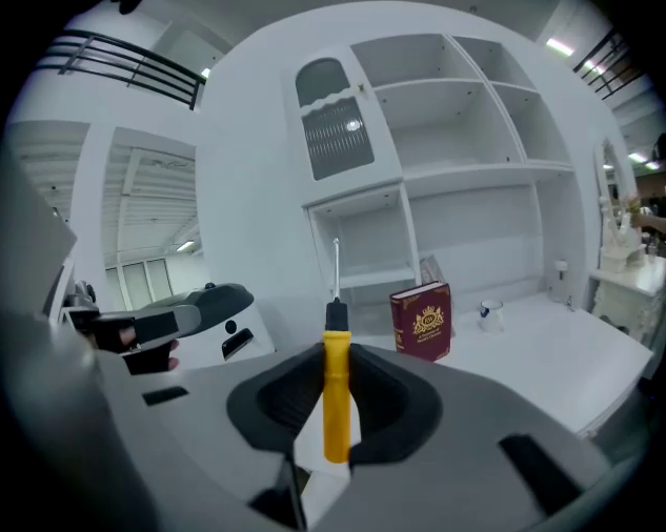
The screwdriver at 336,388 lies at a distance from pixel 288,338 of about 986mm.
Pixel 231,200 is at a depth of 938mm.
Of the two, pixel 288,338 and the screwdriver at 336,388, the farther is pixel 288,338.
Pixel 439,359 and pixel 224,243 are 1356mm apart.
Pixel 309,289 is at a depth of 837mm.
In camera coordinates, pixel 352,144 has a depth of 384mm.
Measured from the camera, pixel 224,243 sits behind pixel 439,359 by 653mm.
